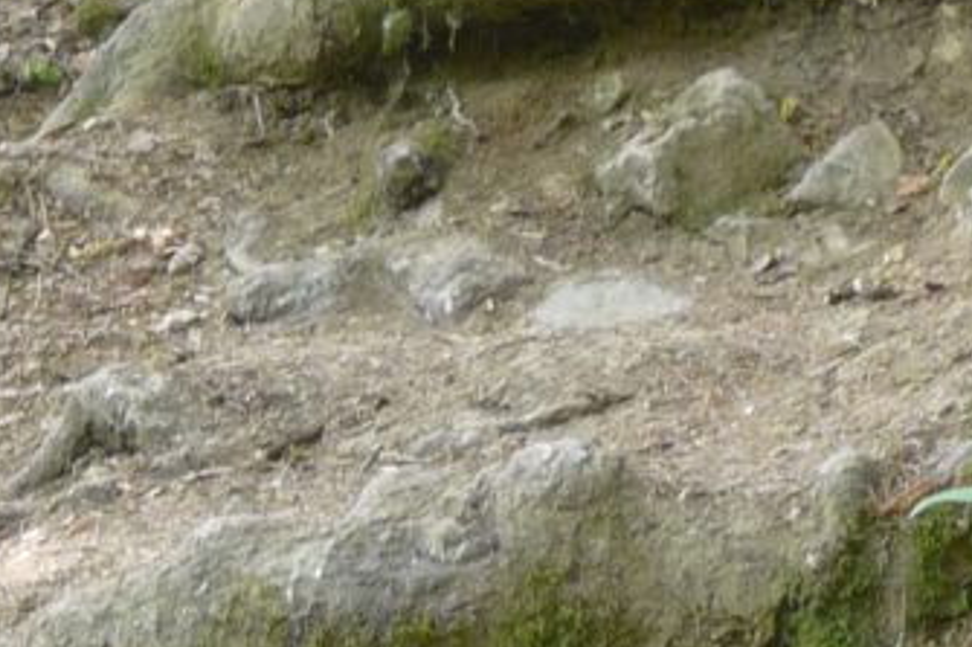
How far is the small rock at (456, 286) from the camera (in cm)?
559.4
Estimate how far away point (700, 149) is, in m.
5.61
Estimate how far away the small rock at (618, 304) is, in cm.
535.5
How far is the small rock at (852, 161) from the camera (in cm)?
544.5
